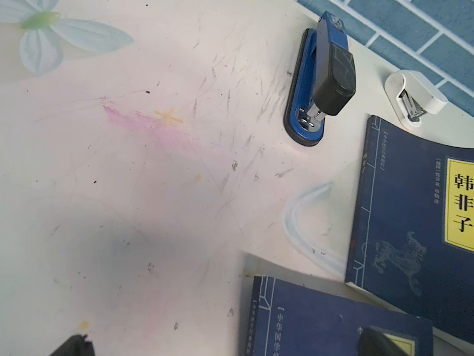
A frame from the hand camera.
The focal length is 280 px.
Q: Should the camera swing left or right to carry the book at 311,343 away from the centre of the view?
A: Left
Q: Would it be wrong to say the gripper is to the right of the stapler at 324,76 in the wrist camera image?
A: Yes
